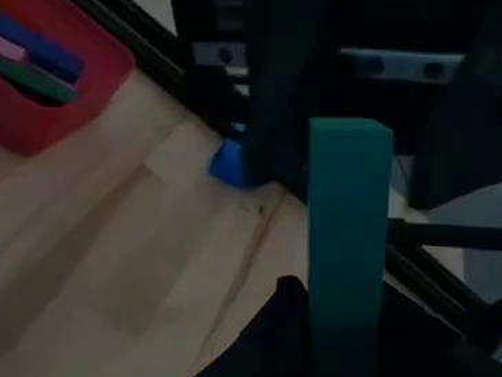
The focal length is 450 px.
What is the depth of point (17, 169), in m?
0.350
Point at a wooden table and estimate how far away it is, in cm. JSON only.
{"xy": [63, 263], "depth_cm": 33.4}
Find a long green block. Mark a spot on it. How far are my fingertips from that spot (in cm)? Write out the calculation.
Where the fingertips would meet: pixel (341, 304), depth ≈ 11.0 cm
Long green block: pixel (348, 278), depth ≈ 8.4 cm
Forward = object depth − fingertip depth = 8.4 − 11.0 = -2.6 cm
Right of the fingertips ≈ -0.1 cm
Down from the fingertips ≈ -0.9 cm
Straight-line distance = √(forward² + right² + down²) = √((-2.6)² + (-0.1)² + (-0.9)²) = 2.8 cm
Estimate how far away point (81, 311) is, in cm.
32.2
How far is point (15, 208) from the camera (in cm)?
33.3
